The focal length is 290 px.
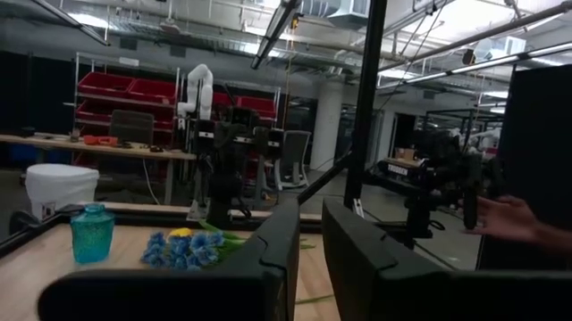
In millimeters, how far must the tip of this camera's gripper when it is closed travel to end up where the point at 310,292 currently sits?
454

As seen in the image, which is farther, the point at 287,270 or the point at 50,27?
the point at 50,27

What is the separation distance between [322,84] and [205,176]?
4436 millimetres

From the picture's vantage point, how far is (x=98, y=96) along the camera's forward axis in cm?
366.9

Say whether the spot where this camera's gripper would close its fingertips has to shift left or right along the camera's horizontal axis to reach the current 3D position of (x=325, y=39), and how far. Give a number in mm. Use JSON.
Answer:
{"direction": "right", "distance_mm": 520}

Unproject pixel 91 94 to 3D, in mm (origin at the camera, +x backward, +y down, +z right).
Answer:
(-3675, -872, -2517)

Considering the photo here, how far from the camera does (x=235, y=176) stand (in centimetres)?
72.4

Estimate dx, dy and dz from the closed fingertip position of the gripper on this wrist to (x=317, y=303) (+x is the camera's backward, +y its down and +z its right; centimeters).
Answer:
(-37.2, 21.7, 4.0)

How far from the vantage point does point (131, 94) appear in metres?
3.728

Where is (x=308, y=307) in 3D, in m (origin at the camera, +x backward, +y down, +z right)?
(-0.467, 0.235, 0.034)

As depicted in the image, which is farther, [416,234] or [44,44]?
[44,44]

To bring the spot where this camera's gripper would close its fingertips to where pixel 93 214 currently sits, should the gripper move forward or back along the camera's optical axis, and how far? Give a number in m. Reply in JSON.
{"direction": "forward", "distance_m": 0.410}

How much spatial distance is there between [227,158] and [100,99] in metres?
3.851

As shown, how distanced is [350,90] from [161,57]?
305.2 centimetres

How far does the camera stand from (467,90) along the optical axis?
14.548 ft

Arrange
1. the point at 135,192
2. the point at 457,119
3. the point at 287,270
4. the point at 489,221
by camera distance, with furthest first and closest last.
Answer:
the point at 457,119
the point at 135,192
the point at 489,221
the point at 287,270

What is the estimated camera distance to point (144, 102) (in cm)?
371.7

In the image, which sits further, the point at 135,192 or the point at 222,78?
the point at 222,78

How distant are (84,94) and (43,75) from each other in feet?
2.740

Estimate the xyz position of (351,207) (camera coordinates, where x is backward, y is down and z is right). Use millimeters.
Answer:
(-808, 125, 178)

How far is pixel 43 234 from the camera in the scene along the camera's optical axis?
604 millimetres

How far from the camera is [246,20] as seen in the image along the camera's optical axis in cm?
386.1

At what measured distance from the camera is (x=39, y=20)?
3.923m

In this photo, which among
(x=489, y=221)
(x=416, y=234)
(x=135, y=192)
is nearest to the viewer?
(x=489, y=221)

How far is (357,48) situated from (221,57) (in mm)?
2070

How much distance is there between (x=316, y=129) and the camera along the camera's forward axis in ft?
16.201

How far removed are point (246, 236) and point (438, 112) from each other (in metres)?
4.818
